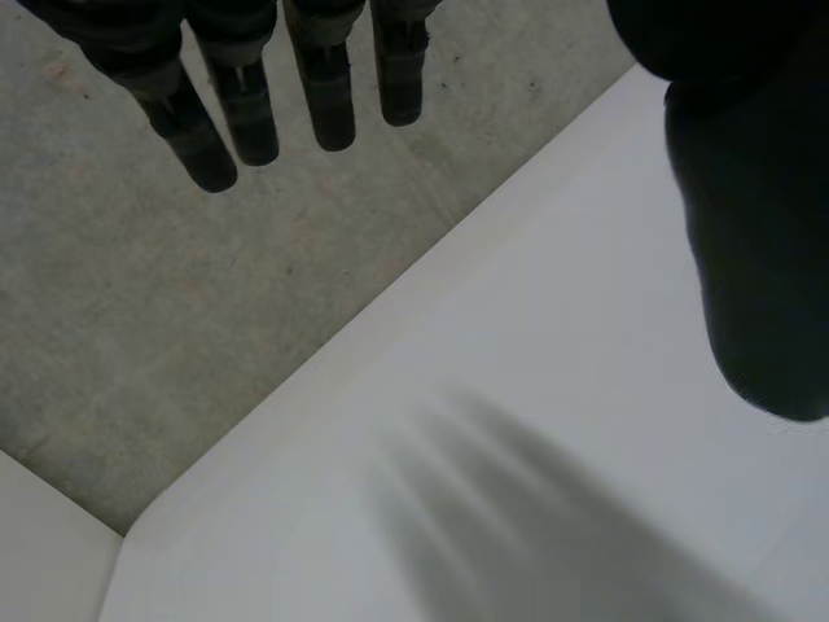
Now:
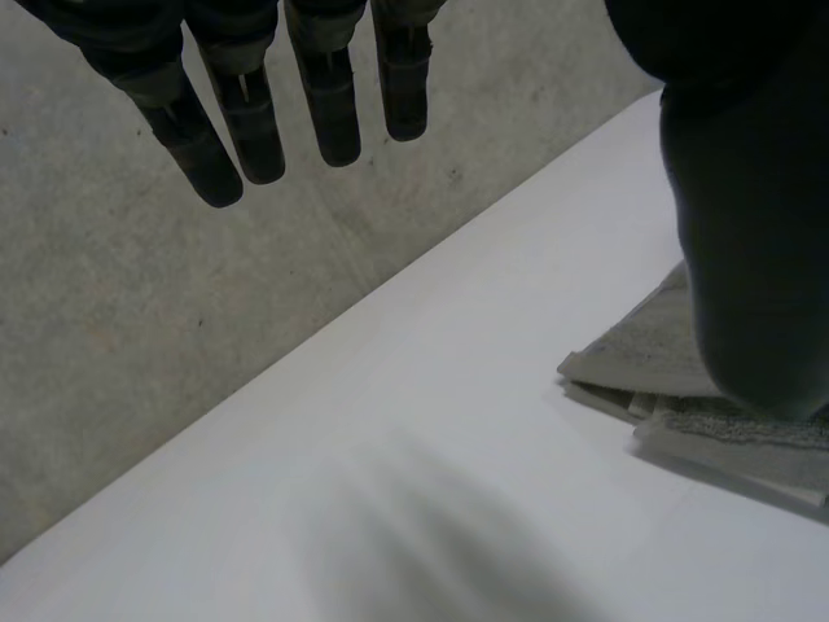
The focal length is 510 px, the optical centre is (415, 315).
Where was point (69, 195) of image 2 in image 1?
[151, 152]
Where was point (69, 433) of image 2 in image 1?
[181, 388]
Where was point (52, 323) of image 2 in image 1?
[152, 282]
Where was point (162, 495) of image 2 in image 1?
[275, 438]
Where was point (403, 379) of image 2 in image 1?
[512, 294]
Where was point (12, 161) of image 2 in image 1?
[97, 124]
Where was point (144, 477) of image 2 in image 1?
[255, 425]
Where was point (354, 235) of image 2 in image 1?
[433, 165]
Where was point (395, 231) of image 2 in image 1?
[476, 157]
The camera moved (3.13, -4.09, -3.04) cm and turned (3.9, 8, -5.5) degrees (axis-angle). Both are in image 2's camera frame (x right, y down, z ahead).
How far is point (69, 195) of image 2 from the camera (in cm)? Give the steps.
Same point in image 1: (151, 152)
Lens distortion: small
Corrected for the turn = (151, 152) rotated by (-3.9, -8, 5.5) degrees = (77, 148)
Disparity in y = 148 - 195 = -47 px
Pixels from centre = 148 - 315 = -167 px
Depth = (focal length · move down - pixels from centre · move ahead) / disparity = (510 · (-4.09) - (-167) · (-3.04)) / (-47) = (-2085.9 - 507.68) / (-47) = -2593.58 / (-47) = 55.2 cm
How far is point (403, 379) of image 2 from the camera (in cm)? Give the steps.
Same point in image 1: (512, 294)
Lens distortion: small
Corrected for the turn = (512, 294) rotated by (-3.9, -8, 5.5) degrees = (440, 335)
Disparity in y = 335 - 379 = -44 px
Pixels from centre = 335 - 315 = 20 px
Depth = (focal length · move down - pixels from centre · move ahead) / disparity = (510 · (-4.09) - 20 · (-3.04)) / (-44) = (-2085.9 - (-60.8)) / (-44) = -2025.1 / (-44) = 46.0 cm
